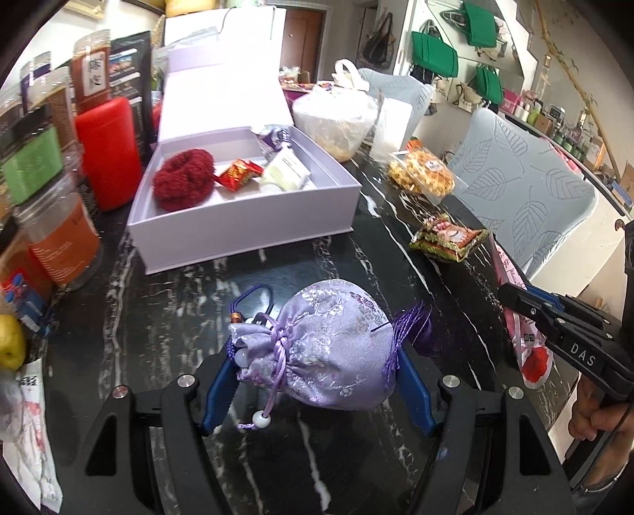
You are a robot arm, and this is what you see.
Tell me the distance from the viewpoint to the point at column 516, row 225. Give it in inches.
17.0 inches

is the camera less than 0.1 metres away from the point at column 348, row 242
no

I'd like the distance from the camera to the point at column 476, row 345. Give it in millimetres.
185 millimetres

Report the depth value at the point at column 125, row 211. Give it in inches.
9.9 inches

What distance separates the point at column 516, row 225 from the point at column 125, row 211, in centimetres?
76.8 centimetres

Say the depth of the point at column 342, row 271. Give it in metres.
0.227 metres

